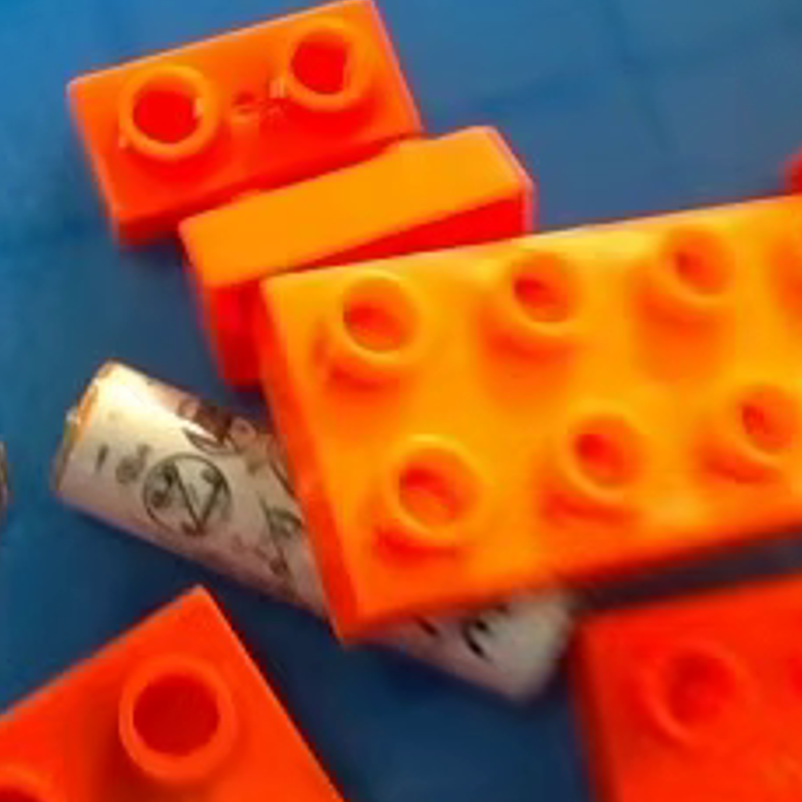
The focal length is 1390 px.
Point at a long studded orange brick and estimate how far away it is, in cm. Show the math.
Location: (541, 411)
Endpoints: (578, 232), (657, 563)
Size in pixels = sqrt((657 - 578)**2 + (563 - 232)**2) = 340 px
Real size ~ 2.9 cm
Distance = focal length * real size / size in pixels = 1390 * 2.9 / 340 = 11.9 cm
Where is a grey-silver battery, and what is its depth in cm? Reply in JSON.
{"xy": [159, 464], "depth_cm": 12.7}
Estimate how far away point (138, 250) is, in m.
0.143
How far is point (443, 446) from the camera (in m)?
0.113
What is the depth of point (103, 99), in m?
0.136
